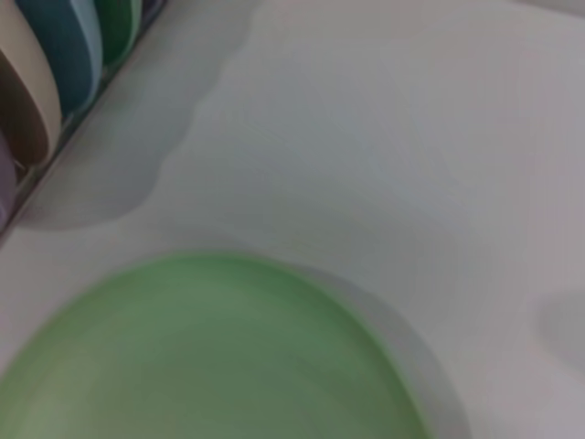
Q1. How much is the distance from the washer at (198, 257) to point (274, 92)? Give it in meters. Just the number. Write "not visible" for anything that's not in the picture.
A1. not visible

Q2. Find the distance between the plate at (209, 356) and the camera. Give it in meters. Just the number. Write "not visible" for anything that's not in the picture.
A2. 0.27

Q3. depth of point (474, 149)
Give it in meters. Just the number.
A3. 0.31

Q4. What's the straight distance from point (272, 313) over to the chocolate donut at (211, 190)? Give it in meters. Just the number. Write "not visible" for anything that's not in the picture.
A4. not visible

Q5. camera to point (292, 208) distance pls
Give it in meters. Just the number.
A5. 0.31

